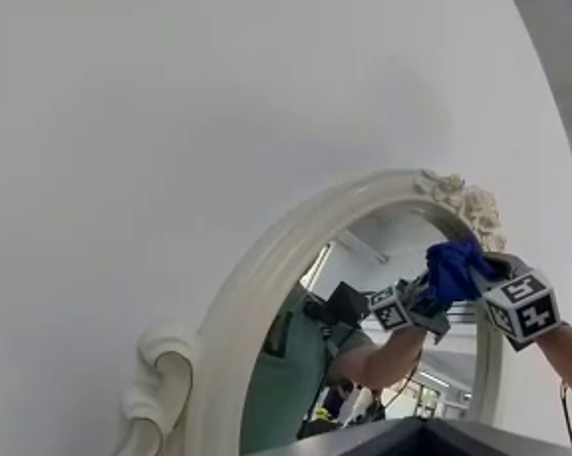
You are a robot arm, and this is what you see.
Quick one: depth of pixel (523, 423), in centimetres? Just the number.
44.0
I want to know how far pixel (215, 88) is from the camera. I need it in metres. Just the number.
0.367
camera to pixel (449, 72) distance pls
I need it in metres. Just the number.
0.597
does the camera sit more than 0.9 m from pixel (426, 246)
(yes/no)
No.
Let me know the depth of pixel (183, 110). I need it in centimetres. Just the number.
34.8
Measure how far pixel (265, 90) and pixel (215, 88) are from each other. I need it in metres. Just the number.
0.062
